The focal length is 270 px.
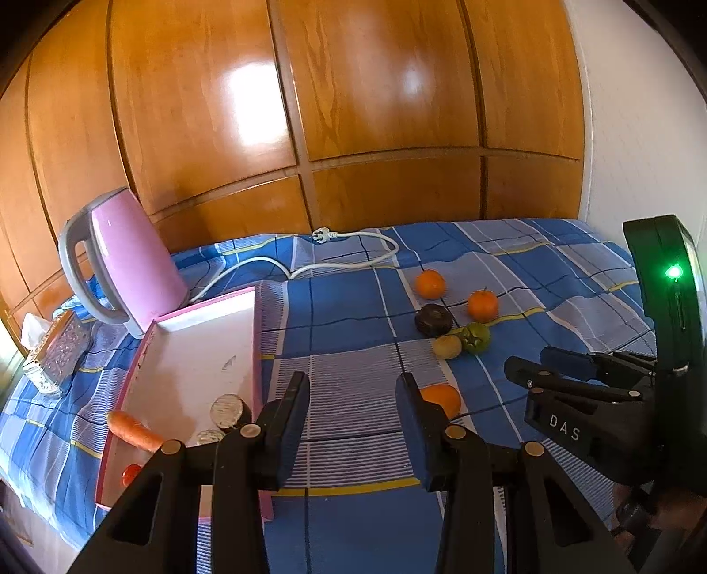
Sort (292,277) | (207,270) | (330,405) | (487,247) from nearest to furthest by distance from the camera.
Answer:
(330,405) → (292,277) → (487,247) → (207,270)

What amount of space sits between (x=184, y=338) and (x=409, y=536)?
355mm

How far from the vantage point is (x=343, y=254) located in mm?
436

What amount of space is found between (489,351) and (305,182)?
0.431 metres

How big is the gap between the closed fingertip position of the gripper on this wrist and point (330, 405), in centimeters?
11.4

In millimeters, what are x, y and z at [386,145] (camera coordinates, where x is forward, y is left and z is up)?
(444, -68, 307)

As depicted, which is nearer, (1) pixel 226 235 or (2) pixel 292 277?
(2) pixel 292 277

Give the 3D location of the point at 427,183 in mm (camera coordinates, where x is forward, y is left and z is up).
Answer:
(497, -155, 252)

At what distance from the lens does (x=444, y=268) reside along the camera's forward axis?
386mm

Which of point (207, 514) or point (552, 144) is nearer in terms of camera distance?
point (207, 514)

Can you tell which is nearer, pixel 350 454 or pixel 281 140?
pixel 350 454

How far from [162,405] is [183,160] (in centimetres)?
44.7

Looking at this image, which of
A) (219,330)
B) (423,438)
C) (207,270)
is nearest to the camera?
(423,438)

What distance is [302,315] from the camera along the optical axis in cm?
34.1

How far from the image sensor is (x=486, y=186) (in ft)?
1.663

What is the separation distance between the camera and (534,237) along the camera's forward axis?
43.2 centimetres

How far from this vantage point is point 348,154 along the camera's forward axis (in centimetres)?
44.9

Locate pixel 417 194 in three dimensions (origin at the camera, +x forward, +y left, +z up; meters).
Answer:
(0.509, -0.136, 0.230)

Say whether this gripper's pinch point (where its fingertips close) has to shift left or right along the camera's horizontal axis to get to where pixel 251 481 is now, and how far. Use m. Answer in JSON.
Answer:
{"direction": "left", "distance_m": 0.025}

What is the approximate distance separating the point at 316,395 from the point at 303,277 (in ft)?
0.633

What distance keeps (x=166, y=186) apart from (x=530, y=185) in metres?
0.821

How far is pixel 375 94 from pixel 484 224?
0.341 meters

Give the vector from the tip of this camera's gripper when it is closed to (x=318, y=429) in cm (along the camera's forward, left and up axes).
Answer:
(7.9, 2.7, -6.7)

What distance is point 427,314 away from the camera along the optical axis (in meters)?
0.288

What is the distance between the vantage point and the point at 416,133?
17.05 inches

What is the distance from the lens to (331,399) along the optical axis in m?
0.236

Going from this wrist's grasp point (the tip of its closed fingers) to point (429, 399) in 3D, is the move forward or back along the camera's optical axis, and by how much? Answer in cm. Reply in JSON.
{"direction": "forward", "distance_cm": 6.3}
